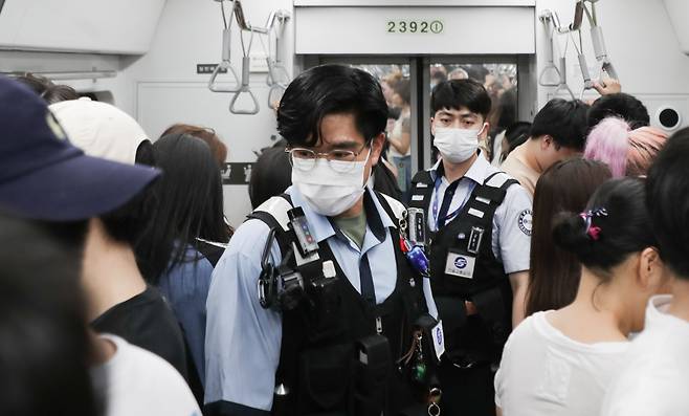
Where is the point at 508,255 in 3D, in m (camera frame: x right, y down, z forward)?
(0.59, 0.17, 2.97)

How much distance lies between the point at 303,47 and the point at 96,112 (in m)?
4.55

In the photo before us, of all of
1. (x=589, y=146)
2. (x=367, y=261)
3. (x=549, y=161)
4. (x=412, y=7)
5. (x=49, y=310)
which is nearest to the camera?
(x=49, y=310)

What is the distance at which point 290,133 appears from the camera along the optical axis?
2.01m

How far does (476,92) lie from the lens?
3.44 meters

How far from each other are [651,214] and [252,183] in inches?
77.9

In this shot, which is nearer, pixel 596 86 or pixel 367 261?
pixel 367 261

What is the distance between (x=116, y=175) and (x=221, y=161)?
8.62 ft

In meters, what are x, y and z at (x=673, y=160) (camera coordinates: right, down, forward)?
(0.48, -0.07, 1.21)

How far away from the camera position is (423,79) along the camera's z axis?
624 centimetres

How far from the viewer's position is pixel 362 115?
80.9 inches

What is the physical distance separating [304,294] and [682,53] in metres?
5.02

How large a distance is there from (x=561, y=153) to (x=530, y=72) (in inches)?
114

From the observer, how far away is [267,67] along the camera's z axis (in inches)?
236

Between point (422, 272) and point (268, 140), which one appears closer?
point (422, 272)

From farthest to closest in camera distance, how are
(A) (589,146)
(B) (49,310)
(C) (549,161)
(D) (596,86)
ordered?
(D) (596,86)
(C) (549,161)
(A) (589,146)
(B) (49,310)

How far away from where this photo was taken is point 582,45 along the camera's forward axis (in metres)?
5.91

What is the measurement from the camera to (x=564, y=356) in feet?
5.25

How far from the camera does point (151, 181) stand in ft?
3.30

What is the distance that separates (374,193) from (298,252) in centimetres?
39

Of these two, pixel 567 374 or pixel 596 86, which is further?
pixel 596 86

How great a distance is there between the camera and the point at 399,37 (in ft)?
19.5

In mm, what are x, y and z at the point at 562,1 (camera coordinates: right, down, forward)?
(1575, -1488, 5949)
